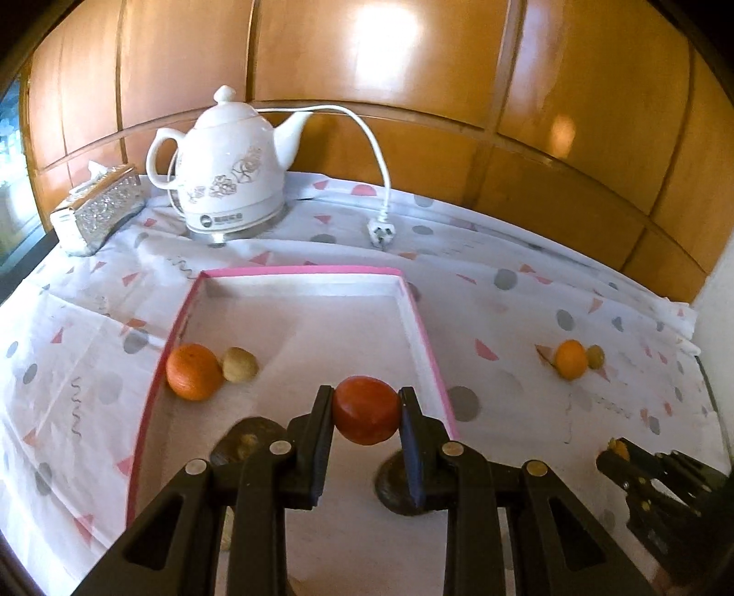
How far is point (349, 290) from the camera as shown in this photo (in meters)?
0.251

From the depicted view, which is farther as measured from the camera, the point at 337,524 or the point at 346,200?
the point at 346,200

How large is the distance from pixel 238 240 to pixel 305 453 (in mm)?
294

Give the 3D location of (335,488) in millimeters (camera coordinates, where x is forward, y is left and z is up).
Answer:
(141, 17, -98)

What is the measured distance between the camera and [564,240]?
15.77 inches

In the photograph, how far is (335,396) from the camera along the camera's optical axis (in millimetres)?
108

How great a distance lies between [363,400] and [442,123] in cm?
40.4

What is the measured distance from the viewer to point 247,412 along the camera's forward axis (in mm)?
166

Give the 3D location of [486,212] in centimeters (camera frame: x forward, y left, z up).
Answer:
(40.7, -20.0, 17.5)

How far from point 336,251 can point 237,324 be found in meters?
0.124

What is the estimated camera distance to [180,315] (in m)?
0.183

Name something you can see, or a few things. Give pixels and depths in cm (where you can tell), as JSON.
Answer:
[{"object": "glittery tissue box", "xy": [98, 208]}, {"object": "red-orange tomato-like fruit", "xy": [365, 416], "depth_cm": 10.1}, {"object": "pink-rimmed tray", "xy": [303, 273], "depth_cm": 23.8}, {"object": "small tan fruit", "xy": [238, 364], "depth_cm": 16.8}, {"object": "white kettle", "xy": [229, 169], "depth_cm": 25.2}]

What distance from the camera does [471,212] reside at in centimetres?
38.8

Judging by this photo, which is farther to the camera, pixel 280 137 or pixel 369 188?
pixel 369 188

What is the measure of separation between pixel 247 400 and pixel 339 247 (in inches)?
6.99

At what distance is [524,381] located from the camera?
21.7 centimetres

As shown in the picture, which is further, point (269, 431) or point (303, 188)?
point (303, 188)

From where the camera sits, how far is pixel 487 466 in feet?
0.219
